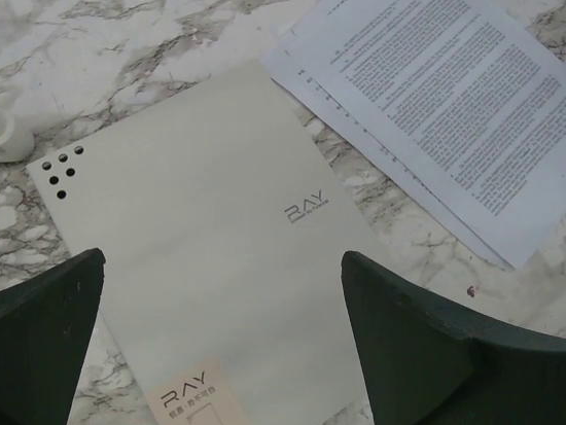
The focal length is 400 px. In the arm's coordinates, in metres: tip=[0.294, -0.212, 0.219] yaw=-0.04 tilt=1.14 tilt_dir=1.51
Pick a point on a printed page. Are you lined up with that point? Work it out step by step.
Printed page: at (434, 70)
Spot straight below the gripper: (221, 294)
Offset right in the image ≈ 0.212 m
Offset up in the image ≈ 0.221 m
Image right, in the arm's axes = (cos(yaw), sin(yaw)) = (cos(-0.04), sin(-0.04)) = (0.999, -0.040)
Image up, in the arm's axes = (-sin(yaw), cos(yaw)) = (0.040, 0.999)
Move = offset right × image right + offset up × image up = 0.212 × (0.999, -0.040) + 0.221 × (0.040, 0.999) = (0.221, 0.212) m
New position = tip + move = (0.294, -0.212) + (0.221, 0.212) = (0.515, 0.000) m
Length of the move = √(0.221² + 0.212²) = 0.306 m
Lined up (within 0.02 m)? 0.306 ≥ 0.02, so no
